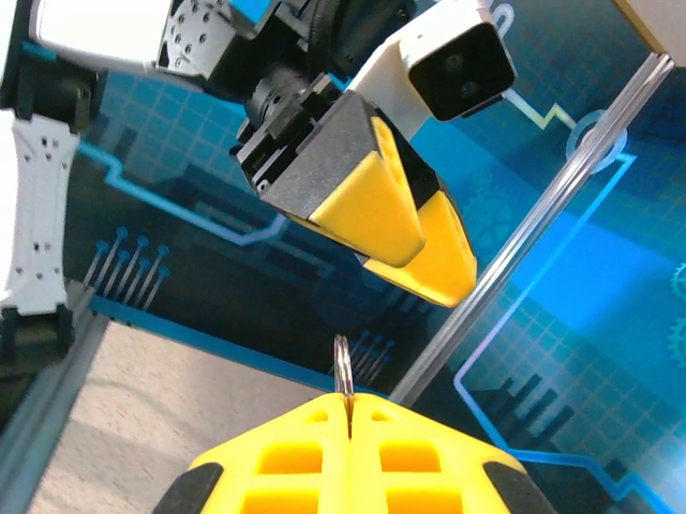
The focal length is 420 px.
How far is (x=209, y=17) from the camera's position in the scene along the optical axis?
27.2 cm

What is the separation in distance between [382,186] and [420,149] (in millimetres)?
695

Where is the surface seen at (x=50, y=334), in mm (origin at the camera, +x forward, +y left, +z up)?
(427, 302, -75)

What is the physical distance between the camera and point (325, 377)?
3.196 feet

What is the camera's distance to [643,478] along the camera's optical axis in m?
0.603

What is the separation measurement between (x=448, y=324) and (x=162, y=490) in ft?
2.290

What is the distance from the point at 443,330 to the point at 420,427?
0.972 metres

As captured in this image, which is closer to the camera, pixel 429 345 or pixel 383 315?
pixel 383 315

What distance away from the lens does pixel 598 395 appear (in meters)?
0.699

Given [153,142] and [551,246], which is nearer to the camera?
[153,142]

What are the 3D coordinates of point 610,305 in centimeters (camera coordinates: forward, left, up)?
(74.6, -47.7, -8.0)

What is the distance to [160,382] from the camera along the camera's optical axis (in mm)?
654

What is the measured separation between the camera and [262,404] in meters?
0.749

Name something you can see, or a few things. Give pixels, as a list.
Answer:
- thin metal ring (342,369)

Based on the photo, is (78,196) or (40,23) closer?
(40,23)

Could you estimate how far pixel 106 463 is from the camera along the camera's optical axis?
495mm

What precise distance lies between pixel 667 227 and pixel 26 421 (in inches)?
39.09

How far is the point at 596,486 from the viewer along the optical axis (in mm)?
646
